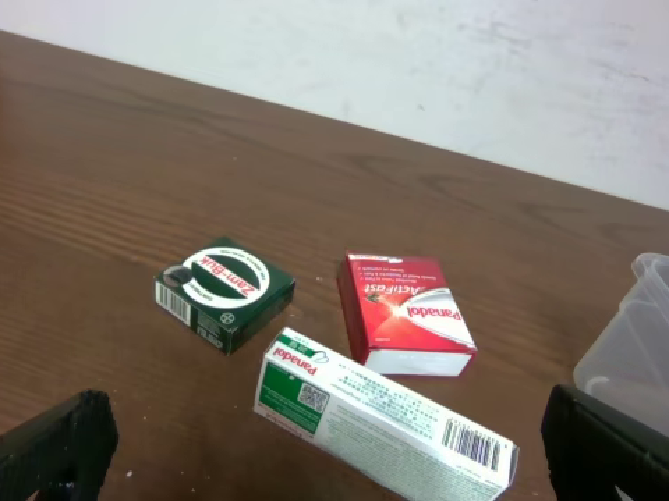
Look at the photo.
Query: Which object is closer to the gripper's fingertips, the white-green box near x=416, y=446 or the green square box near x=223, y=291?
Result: The white-green box
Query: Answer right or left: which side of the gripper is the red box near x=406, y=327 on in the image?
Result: Right
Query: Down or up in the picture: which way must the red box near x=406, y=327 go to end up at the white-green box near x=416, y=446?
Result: Down
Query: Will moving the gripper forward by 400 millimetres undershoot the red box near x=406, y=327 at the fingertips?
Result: No
